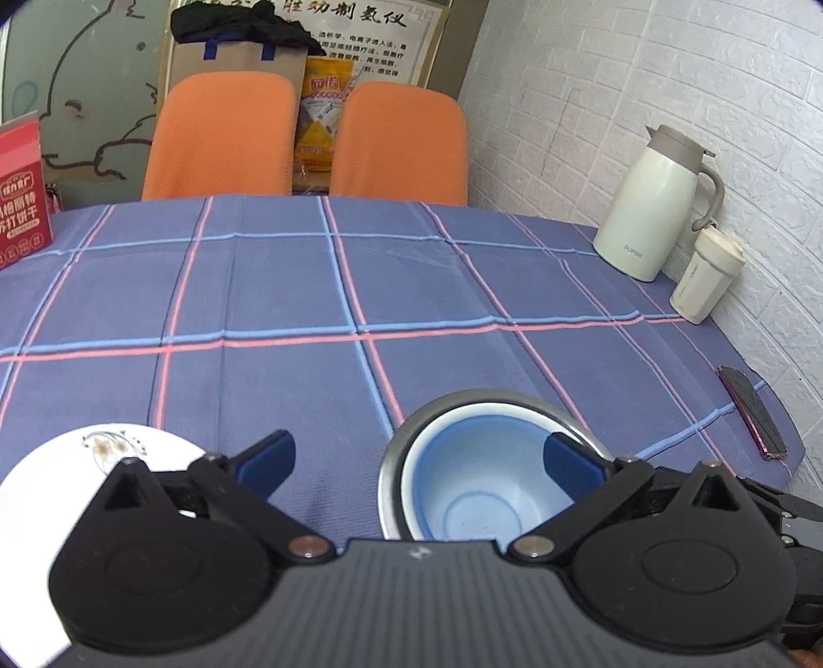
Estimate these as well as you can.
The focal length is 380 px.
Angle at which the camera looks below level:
39 deg
